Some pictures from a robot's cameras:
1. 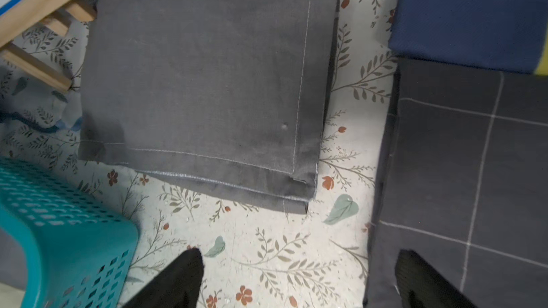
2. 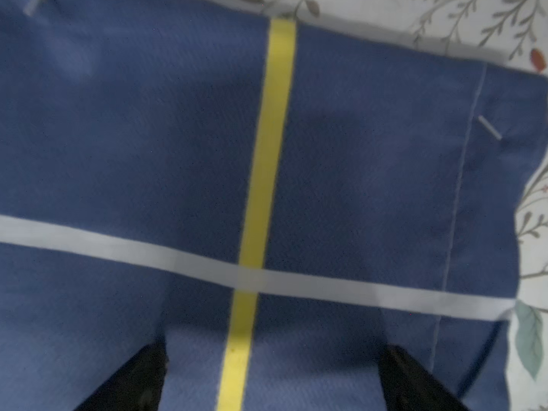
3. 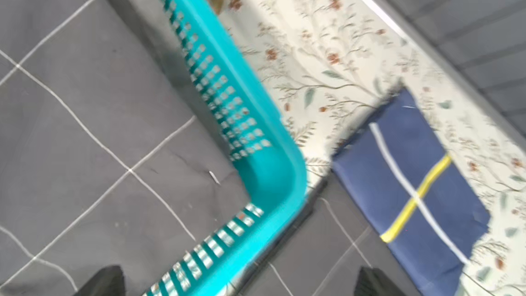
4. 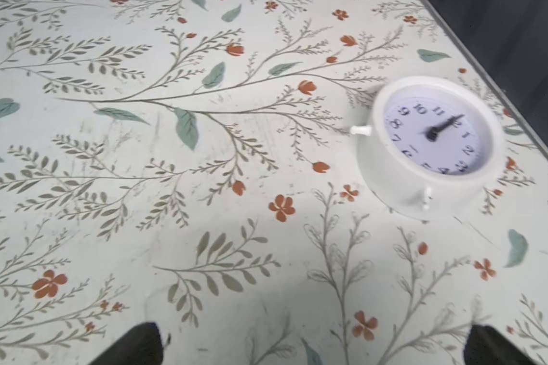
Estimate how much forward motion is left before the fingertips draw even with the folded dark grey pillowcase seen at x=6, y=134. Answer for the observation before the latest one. 11.6 centimeters
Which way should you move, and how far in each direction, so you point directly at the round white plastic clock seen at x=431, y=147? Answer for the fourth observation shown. 7.1 centimeters to the right, then 0.1 centimeters up
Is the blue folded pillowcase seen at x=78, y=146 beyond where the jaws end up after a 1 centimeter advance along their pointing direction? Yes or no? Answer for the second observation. Yes
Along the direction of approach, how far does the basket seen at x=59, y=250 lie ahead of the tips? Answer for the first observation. 4.7 centimeters
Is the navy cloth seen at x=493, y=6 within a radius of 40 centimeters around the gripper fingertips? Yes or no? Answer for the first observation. Yes
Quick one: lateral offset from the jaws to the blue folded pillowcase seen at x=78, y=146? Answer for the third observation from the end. 6.7 centimeters to the left
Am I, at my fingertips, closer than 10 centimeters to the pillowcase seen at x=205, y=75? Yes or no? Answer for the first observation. No
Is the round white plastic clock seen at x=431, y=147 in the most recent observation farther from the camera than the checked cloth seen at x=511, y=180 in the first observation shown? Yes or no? Yes
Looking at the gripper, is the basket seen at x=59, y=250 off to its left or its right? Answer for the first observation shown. Left
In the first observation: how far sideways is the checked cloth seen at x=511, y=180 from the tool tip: 14.3 centimeters to the right
